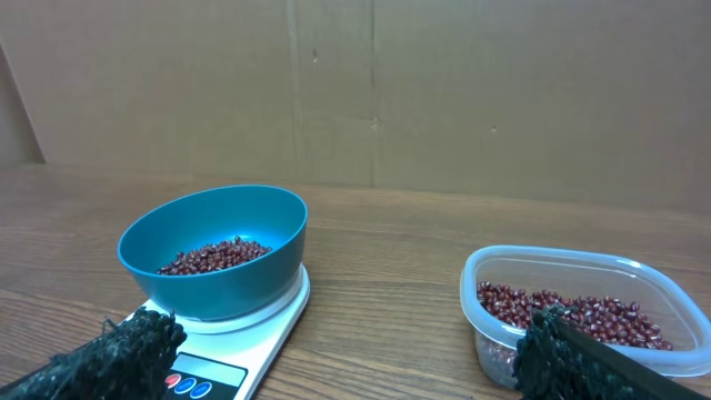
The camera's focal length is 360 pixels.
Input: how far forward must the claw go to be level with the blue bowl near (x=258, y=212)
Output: about 29.1 centimeters
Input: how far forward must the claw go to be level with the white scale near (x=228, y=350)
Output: about 14.6 centimeters
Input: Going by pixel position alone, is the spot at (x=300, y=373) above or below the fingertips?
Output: below
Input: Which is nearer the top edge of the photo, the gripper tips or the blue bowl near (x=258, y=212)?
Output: the blue bowl near (x=258, y=212)
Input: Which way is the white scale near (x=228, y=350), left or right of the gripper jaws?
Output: left
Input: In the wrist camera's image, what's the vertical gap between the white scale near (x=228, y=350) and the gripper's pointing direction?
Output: 16.8 centimeters down
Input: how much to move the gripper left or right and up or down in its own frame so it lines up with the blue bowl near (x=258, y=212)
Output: 10.8 centimeters to the left and 11.3 centimeters down
